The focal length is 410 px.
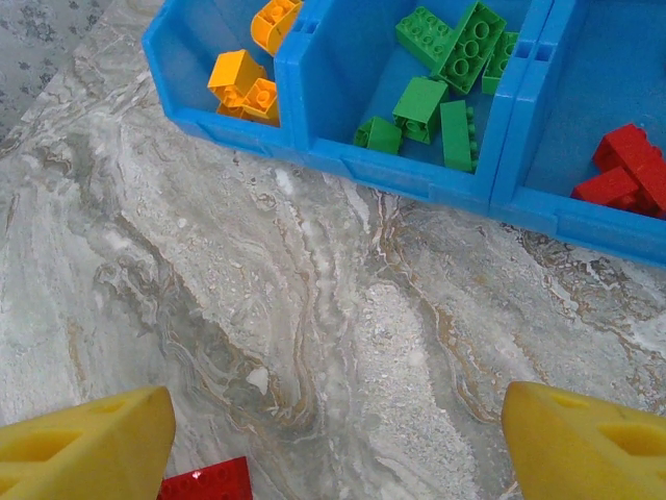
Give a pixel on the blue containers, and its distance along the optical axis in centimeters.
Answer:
(395, 177), 29.8 centimeters

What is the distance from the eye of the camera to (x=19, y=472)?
0.198 ft

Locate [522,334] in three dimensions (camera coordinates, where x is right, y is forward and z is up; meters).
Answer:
(0.130, 0.280, -0.058)

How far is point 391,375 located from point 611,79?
28.7 cm

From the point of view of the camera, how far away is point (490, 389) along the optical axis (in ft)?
0.903

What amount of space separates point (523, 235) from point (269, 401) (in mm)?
233

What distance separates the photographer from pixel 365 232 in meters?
0.342

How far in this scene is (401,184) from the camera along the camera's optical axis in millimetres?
304

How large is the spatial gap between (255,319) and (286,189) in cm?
12.3

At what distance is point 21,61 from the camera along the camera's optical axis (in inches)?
22.82

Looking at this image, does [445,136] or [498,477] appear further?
[445,136]

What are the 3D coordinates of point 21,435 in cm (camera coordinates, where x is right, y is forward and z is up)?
(-5.4, 7.0, -3.2)

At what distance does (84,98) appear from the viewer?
0.530 m

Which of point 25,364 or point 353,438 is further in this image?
point 25,364

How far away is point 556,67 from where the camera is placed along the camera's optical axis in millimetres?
249

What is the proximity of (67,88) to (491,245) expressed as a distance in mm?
586

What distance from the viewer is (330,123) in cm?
33.0

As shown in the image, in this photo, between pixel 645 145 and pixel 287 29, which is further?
pixel 287 29
